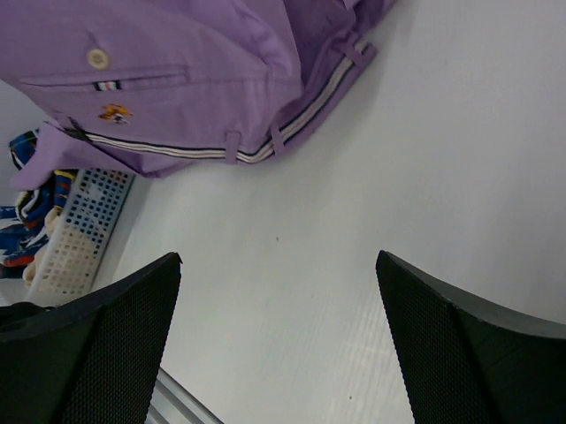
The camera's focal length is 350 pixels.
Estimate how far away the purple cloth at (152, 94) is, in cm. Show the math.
True span ≈ 31.3 cm
Endpoints: (27, 94), (343, 94)
Span in pixels = 343 - 27 = 316 px
Depth = focal length * true span / span in pixels = 350 * 31.3 / 316 = 34.7 cm
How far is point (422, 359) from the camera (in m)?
0.104
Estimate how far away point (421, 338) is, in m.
0.104
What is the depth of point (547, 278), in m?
0.244
